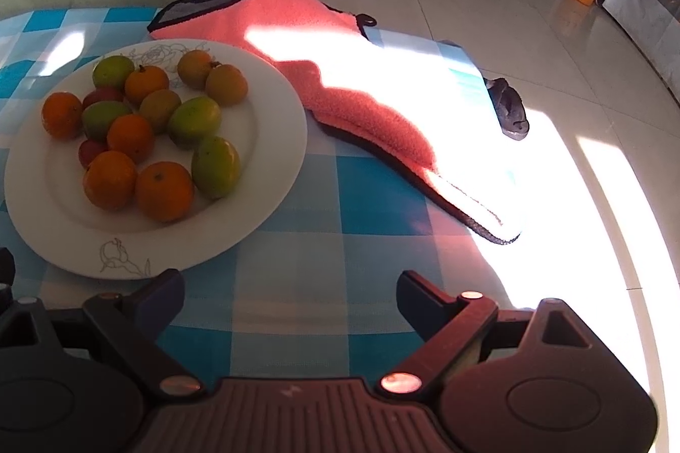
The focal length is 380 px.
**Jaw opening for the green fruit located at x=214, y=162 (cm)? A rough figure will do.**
Roughly 3 centimetres.

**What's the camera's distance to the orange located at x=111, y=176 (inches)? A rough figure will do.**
Roughly 7 inches.

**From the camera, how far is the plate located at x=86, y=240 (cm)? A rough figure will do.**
Roughly 18 centimetres.

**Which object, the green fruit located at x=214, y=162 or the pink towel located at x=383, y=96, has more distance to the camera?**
The pink towel.

